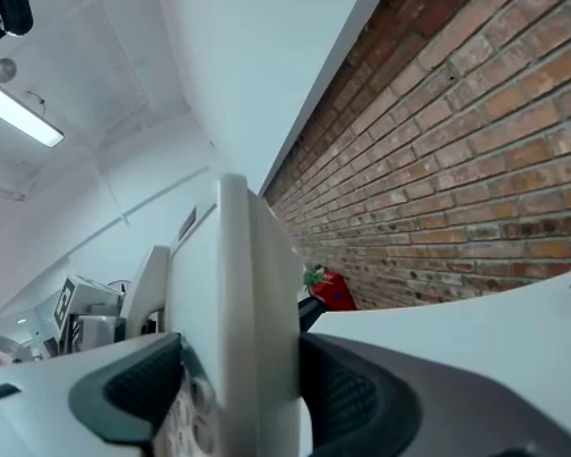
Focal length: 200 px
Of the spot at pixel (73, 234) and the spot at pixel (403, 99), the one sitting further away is the spot at pixel (73, 234).
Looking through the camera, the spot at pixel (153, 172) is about 2.05 meters away.
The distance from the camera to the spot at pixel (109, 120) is 1.67 meters.
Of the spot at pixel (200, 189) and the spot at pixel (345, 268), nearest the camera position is the spot at pixel (345, 268).
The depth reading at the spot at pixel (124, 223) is 1.90 meters.
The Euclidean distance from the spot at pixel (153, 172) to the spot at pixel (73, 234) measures 1.40 meters.
